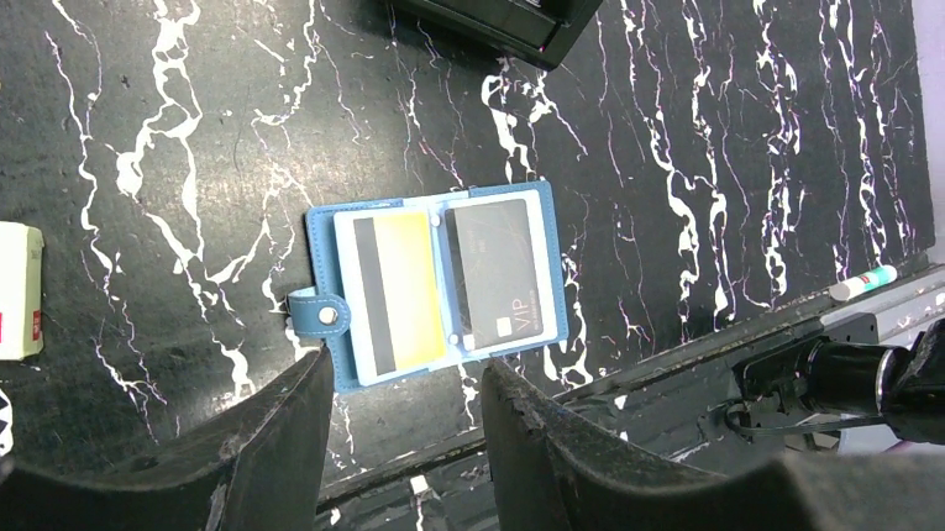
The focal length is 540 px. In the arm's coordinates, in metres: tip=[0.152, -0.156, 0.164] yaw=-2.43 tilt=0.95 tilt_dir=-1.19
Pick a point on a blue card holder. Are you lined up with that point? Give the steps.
Blue card holder: at (321, 314)
Going straight down, the gripper lands at: (294, 335)
Error right in the image ≈ 0.011 m
Error up in the image ≈ 0.011 m
Image right, in the arm's axes = (cos(yaw), sin(yaw)) = (cos(-2.43), sin(-2.43)) = (-0.757, -0.653)
Image up, in the arm's axes = (-sin(yaw), cos(yaw)) = (0.653, -0.757)
Move = error right × image right + error up × image up = 0.011 × (-0.757, -0.653) + 0.011 × (0.653, -0.757) = (-0.001, -0.016) m
New position = tip + move = (0.152, -0.156) + (-0.001, -0.016) = (0.151, -0.172) m
Distance to move = √((-0.001)² + (-0.016)²) = 0.016 m
Lined up (within 0.02 m)? 0.016 < 0.02, so yes
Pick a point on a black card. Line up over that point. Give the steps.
Black card: at (488, 227)
Going straight down, the gripper lands at: (294, 335)
Error right in the image ≈ 0.115 m
Error up in the image ≈ 0.062 m
Image right, in the arm's axes = (cos(yaw), sin(yaw)) = (cos(-2.43), sin(-2.43)) = (-0.757, -0.653)
Image up, in the arm's axes = (-sin(yaw), cos(yaw)) = (0.653, -0.757)
Move = error right × image right + error up × image up = 0.115 × (-0.757, -0.653) + 0.062 × (0.653, -0.757) = (-0.047, -0.122) m
New position = tip + move = (0.152, -0.156) + (-0.047, -0.122) = (0.105, -0.278) m
Distance to move = √((-0.047)² + (-0.122)²) = 0.131 m
Lined up to begin with (within 0.02 m)? 0.131 ≥ 0.02, so no
